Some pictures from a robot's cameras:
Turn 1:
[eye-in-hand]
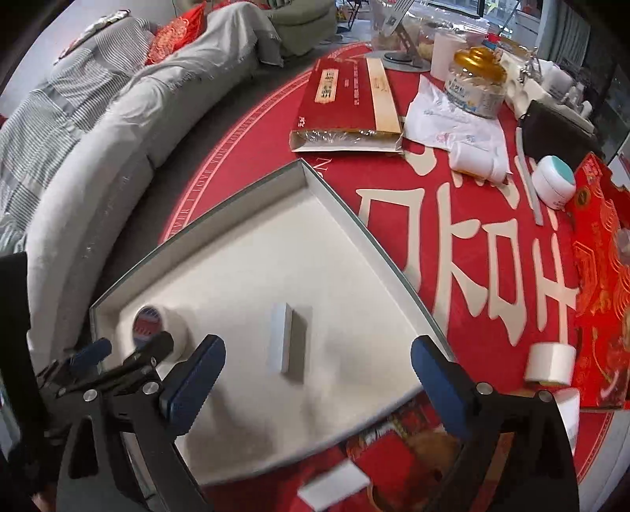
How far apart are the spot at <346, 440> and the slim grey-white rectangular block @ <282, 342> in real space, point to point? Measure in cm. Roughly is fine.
approx. 9 cm
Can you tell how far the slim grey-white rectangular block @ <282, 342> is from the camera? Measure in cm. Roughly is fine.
approx. 16 cm
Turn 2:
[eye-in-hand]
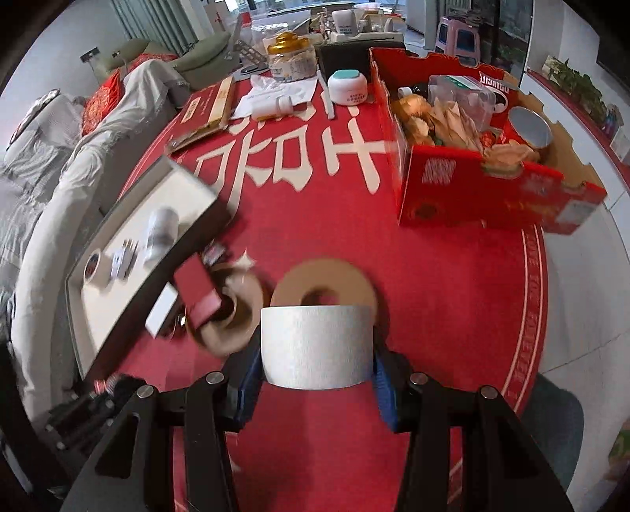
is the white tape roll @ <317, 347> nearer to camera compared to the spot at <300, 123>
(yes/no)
yes
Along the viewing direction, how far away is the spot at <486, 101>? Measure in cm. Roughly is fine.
approx. 21 cm
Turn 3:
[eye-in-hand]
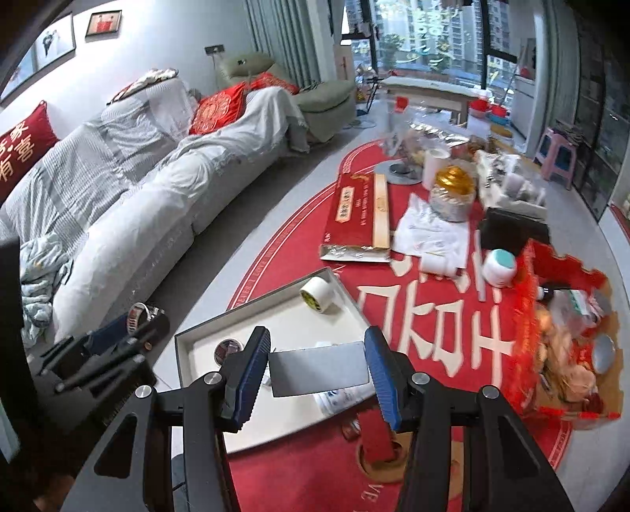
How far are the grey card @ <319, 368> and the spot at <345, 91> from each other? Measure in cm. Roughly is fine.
approx. 232 cm
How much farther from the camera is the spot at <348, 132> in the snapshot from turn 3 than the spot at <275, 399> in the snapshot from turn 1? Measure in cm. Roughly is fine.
187 cm
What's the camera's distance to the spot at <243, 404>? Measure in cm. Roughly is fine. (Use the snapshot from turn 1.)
approx. 16 cm
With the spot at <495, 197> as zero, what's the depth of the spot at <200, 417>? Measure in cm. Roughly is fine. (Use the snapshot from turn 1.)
approx. -4 cm
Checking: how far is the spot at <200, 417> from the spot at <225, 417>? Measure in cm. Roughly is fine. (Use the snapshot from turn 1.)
approx. 3 cm
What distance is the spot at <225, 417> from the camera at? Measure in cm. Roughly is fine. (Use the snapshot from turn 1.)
approx. 16 cm
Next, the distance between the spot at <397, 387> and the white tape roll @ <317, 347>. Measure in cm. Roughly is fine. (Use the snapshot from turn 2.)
approx. 3 cm
